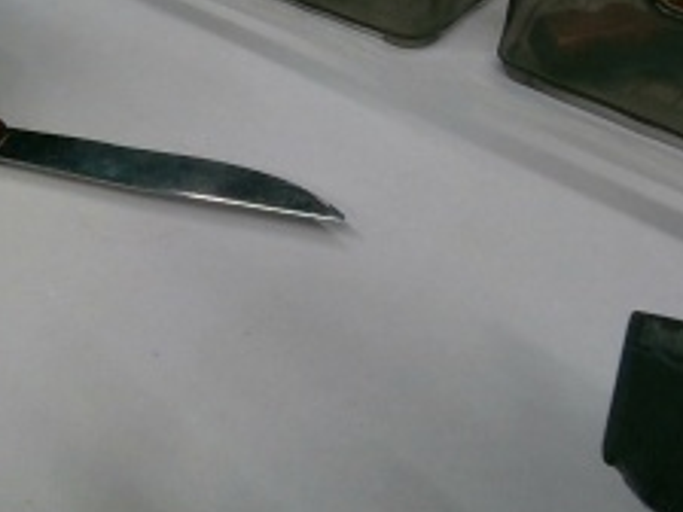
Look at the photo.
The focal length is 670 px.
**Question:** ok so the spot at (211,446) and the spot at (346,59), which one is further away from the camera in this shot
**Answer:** The spot at (346,59) is the more distant one.

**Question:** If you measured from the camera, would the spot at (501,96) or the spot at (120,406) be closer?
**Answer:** Closer: the spot at (120,406)

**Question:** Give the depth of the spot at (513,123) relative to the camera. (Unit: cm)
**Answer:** 19.6 cm, roughly.

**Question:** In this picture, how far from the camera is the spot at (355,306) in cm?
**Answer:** It's 15.3 cm away.

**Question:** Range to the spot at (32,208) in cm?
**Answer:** Roughly 17.2 cm.

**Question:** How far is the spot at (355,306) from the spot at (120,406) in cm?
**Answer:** It's about 5.7 cm.

